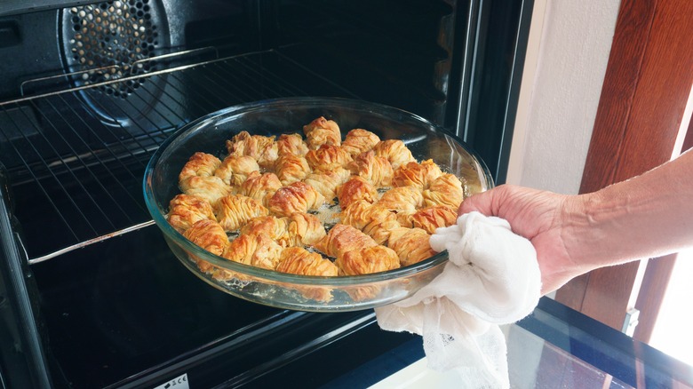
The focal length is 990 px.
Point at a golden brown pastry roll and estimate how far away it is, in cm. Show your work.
Position in the image: (368, 261)
Endpoints: (336, 265), (399, 258)
Span in pixels = √((399 − 336)² + (265 − 258)²) = 63 px
Real span ≈ 5.2 cm
Depth = focal length × real span ÷ span in pixels = 990 × 5.2 ÷ 63 = 81.7 cm
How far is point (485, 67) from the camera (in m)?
0.964
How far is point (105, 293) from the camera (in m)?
0.900
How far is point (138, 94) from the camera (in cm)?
105.2
